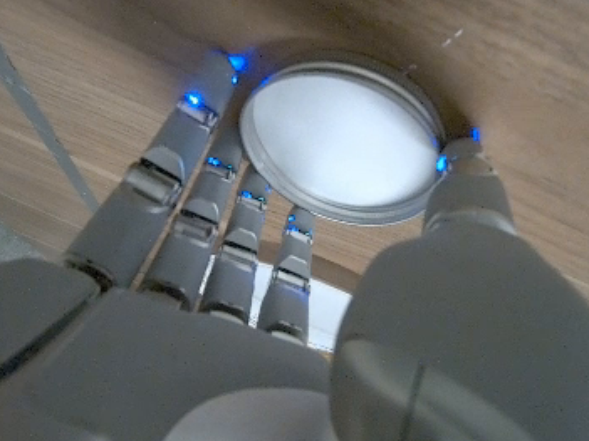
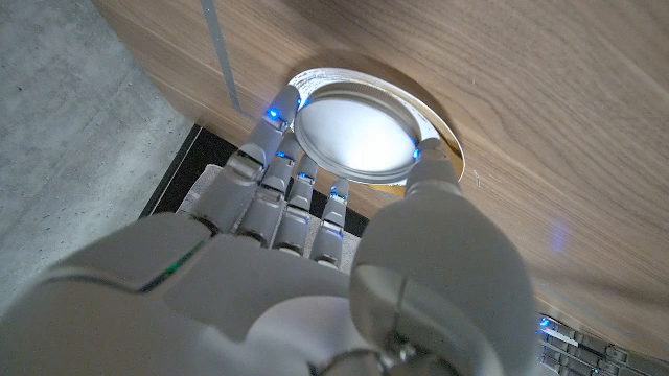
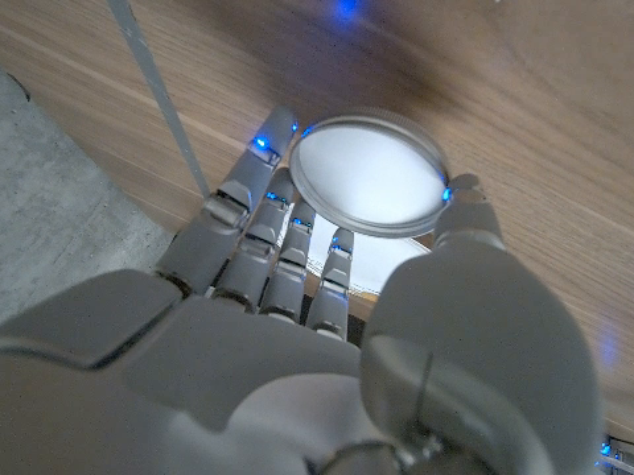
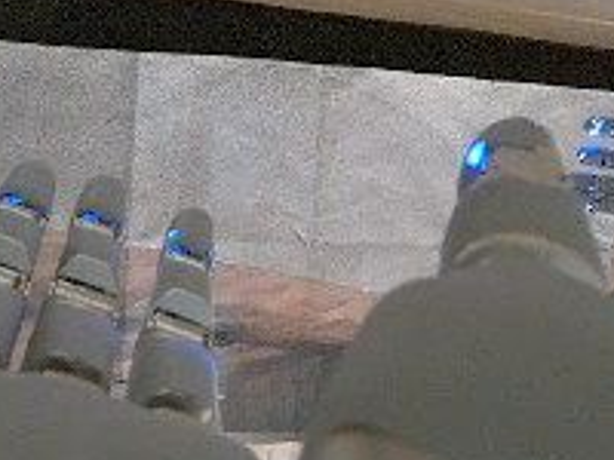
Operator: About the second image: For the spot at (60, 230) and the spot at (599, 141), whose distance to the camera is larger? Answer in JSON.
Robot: {"value": "spot at (60, 230)"}
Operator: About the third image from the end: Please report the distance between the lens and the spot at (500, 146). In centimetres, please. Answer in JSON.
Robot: {"value_cm": 23.6}
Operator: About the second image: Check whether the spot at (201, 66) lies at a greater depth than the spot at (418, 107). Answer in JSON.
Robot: {"value": true}
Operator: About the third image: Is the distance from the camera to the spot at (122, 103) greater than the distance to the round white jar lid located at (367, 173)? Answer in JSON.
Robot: {"value": true}
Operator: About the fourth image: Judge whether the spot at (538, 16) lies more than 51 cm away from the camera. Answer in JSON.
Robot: {"value": true}
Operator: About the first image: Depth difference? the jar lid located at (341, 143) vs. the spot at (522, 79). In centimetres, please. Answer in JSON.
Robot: {"value_cm": 3.2}
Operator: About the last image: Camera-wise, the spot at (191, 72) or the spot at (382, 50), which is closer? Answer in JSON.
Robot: {"value": "spot at (191, 72)"}
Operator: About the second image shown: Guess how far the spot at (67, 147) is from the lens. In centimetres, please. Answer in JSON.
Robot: {"value_cm": 42.1}
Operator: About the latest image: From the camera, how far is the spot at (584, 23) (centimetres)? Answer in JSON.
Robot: {"value_cm": 81.9}
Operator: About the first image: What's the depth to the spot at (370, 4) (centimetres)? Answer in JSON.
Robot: {"value_cm": 11.2}
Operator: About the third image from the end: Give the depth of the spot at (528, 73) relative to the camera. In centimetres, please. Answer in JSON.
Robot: {"value_cm": 16.7}
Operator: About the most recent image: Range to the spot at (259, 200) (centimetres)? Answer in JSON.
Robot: {"value_cm": 79.3}
